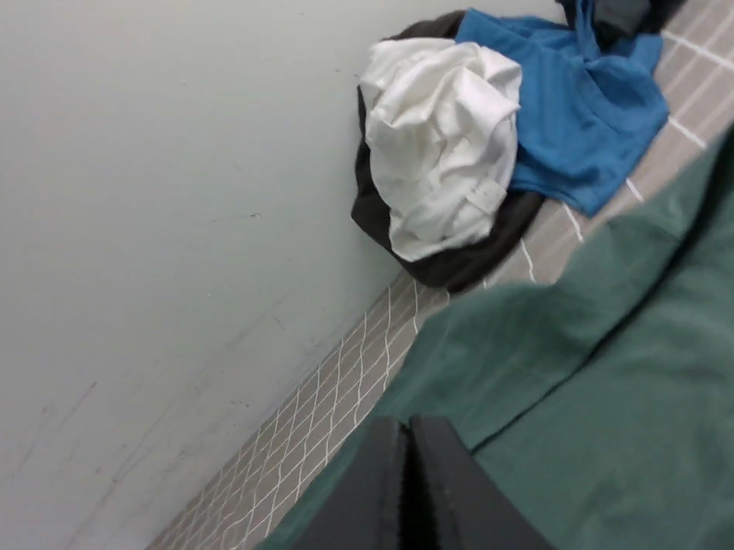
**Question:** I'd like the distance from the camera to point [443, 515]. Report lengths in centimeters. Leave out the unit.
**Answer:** 8.3

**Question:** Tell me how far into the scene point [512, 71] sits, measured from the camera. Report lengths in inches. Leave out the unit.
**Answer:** 24.0

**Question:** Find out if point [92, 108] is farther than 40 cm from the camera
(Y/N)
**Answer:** Y

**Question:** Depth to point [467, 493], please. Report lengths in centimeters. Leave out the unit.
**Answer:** 8.7

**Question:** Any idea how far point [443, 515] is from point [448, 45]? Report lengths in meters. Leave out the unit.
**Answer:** 0.629

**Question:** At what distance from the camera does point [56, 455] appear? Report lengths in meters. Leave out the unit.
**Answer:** 1.014

